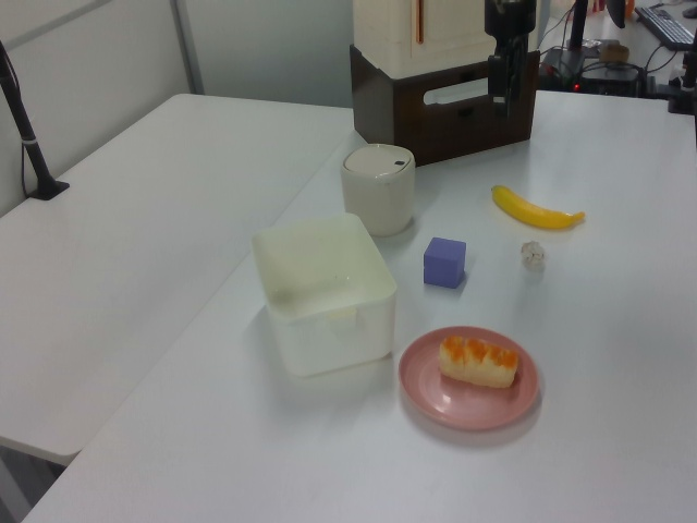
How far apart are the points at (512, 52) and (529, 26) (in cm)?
4.4
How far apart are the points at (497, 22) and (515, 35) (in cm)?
3.3
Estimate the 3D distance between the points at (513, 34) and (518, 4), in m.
0.040
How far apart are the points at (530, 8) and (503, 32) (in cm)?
4.9
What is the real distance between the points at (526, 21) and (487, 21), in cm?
5.7
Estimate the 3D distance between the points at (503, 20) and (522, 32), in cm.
3.3
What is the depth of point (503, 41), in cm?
98.0
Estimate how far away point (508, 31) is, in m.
0.969
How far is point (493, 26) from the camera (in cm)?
97.6
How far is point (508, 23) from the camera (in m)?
0.963
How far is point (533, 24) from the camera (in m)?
0.978
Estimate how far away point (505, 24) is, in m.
0.965
